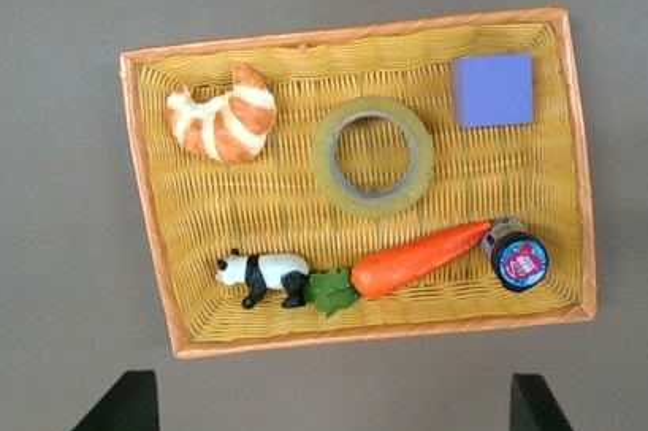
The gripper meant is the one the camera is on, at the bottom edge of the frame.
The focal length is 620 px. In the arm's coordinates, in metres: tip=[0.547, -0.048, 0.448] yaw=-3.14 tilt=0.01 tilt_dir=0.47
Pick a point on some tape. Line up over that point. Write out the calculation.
Tape: pixel (362, 203)
Where the gripper would land: (366, 205)
Gap right in the picture ≈ -0.004 m
Gap up in the picture ≈ 0.002 m
Picture right, in the arm's axes = (cos(yaw), sin(yaw)) = (cos(-3.14), sin(-3.14)) = (-1.000, -0.002)
Picture up, in the arm's axes = (-sin(yaw), cos(yaw)) = (0.002, -1.000)
Move = gap right · picture right + gap up · picture up = -0.004 · (-1.000, -0.002) + 0.002 · (0.002, -1.000) = (0.004, -0.002) m
Target = tip + move = (0.547, -0.048) + (0.004, -0.002) = (0.551, -0.050) m
Distance to move = √(0.004² + (-0.002)²) = 0.004 m
Lined up before the move (within 0.02 m)? 0.004 < 0.02, so yes
